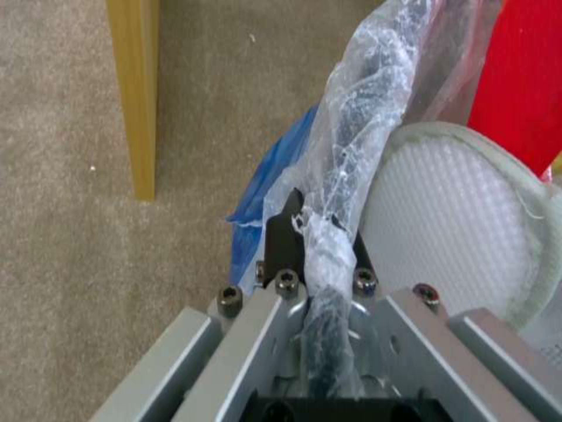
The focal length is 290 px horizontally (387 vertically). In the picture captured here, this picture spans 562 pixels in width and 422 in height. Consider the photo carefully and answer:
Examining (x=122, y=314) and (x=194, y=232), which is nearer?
(x=122, y=314)

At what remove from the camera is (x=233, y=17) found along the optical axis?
59.4 cm

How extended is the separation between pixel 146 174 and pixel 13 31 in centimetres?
30.2

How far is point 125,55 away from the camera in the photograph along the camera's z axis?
0.26 meters

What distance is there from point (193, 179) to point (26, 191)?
0.21 metres

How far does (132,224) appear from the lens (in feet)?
1.26

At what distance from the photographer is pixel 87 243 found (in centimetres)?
35.8

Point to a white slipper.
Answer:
(451,217)

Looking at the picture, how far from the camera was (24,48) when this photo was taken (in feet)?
1.41

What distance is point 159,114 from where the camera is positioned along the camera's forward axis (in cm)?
45.7

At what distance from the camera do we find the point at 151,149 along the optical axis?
35.6 cm

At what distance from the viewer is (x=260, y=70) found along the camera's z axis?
1.849ft

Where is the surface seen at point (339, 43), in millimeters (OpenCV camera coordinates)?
(145, -307, 682)

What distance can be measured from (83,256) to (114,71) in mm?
241

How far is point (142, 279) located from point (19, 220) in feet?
0.51

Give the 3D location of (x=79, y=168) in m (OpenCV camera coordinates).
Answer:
(-0.276, -0.047, 0.388)

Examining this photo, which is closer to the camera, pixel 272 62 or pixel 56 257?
pixel 56 257

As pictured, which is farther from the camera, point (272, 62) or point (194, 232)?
point (272, 62)
